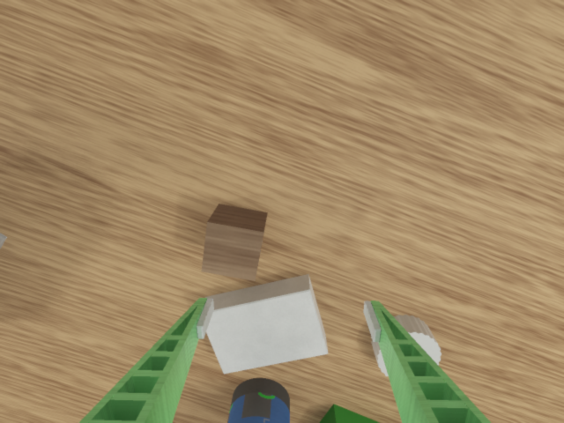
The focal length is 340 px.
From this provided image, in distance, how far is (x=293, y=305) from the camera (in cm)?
23.7

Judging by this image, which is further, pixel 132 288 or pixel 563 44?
pixel 132 288

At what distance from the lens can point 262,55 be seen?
20.4 centimetres

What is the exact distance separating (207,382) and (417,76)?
286mm

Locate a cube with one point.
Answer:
(233, 241)

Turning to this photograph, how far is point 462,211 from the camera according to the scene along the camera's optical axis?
234mm

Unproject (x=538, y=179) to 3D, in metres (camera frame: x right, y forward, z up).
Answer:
(0.170, 0.224, 0.021)

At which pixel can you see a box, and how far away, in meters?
[266, 325], 0.244 meters

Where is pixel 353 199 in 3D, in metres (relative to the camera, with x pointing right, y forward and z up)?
(0.049, 0.233, 0.008)

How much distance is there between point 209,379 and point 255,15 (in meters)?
0.279

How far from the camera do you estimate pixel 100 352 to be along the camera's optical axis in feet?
0.935

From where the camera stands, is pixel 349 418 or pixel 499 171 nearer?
pixel 499 171

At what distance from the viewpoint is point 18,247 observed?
25.3cm

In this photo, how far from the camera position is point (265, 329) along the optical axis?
0.803 ft

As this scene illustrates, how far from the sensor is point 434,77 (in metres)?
0.205

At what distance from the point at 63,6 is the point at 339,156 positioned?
0.614 feet

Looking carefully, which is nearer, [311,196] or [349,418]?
[311,196]

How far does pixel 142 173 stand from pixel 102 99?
2.02 inches

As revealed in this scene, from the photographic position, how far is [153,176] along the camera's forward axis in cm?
23.1
